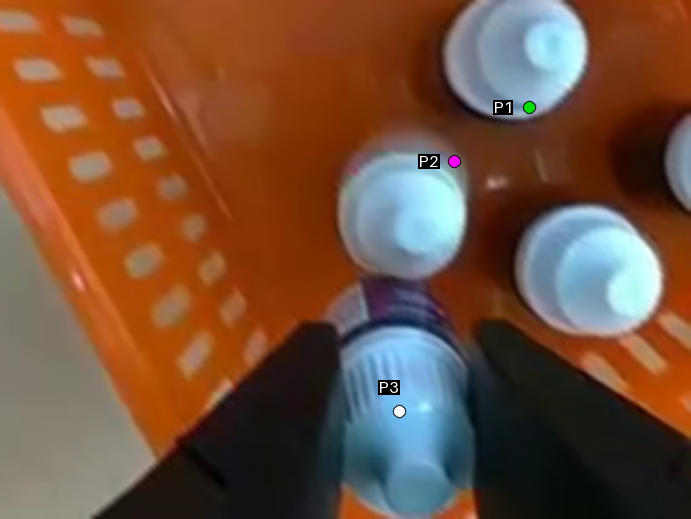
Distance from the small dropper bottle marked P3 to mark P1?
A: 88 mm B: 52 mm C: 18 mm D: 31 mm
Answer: B
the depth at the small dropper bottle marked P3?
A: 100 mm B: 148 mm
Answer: A
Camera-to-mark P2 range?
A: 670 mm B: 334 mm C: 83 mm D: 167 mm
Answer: D
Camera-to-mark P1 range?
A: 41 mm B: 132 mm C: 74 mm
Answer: B
